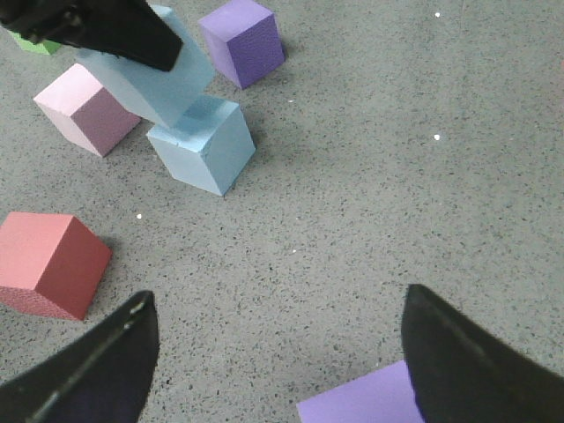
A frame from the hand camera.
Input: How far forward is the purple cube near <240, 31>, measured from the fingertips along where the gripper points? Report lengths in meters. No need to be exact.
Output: 0.36 meters
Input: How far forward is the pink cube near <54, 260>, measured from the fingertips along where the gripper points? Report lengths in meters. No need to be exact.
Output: 0.18 meters
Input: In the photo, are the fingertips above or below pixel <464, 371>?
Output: above
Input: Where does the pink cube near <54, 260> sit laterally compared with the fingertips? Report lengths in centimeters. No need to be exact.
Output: left by 17 centimeters
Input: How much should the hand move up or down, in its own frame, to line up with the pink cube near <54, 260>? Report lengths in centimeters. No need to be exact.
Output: down by 8 centimeters
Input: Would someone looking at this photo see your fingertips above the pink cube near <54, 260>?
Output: no
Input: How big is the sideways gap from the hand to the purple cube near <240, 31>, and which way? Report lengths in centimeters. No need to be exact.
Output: left by 4 centimeters
